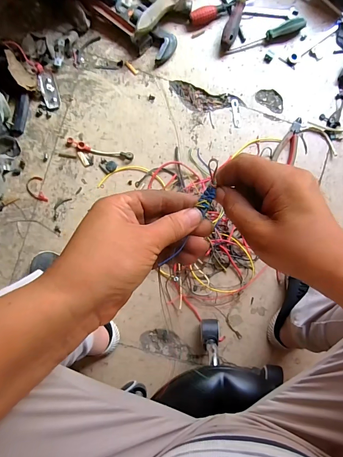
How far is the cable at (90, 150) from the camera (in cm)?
65.5
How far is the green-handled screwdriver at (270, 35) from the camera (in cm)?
68.6
